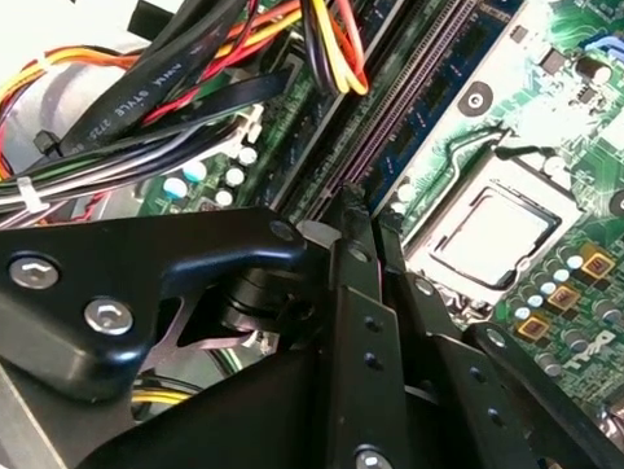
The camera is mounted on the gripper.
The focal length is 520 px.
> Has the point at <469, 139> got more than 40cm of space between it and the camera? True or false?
false
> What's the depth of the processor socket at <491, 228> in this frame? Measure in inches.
approximately 7.4in
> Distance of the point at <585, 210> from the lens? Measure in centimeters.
approximately 18.6cm
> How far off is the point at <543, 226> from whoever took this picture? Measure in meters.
approximately 0.188m
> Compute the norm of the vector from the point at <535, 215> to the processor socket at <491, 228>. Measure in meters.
approximately 0.016m
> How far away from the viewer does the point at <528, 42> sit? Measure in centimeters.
approximately 16.0cm
